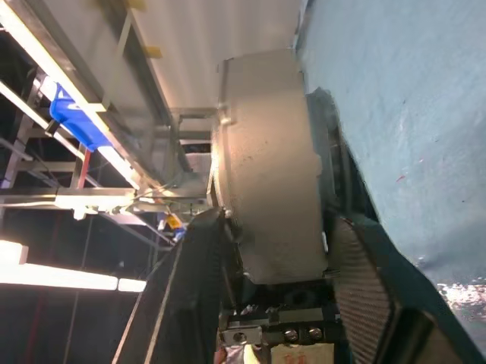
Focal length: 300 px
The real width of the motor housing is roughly 3.1 cm.
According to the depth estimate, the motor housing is 8.7 cm from the camera.
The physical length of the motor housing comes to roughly 7.8 cm.
